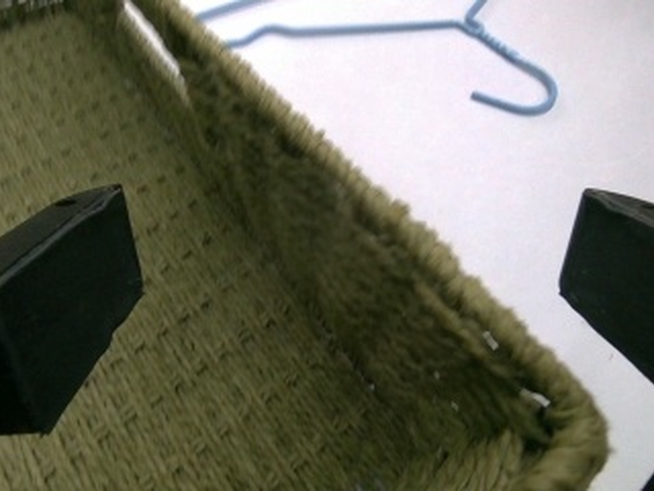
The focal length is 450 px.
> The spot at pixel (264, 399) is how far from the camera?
18.3 cm
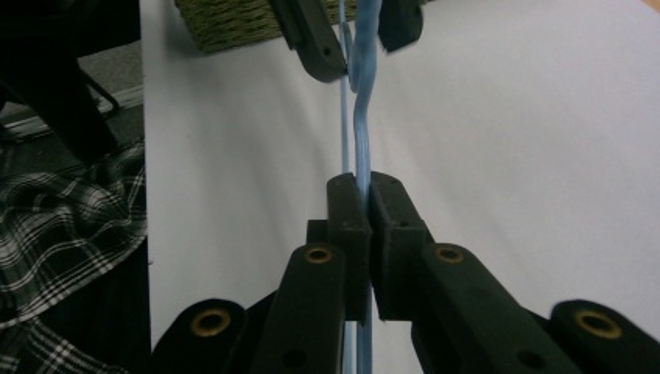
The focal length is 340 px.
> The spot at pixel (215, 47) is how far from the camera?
33.7 cm
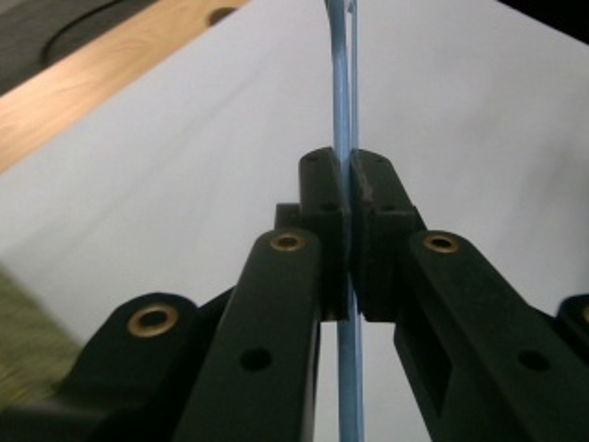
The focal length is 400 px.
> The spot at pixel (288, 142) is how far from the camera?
38.3 cm
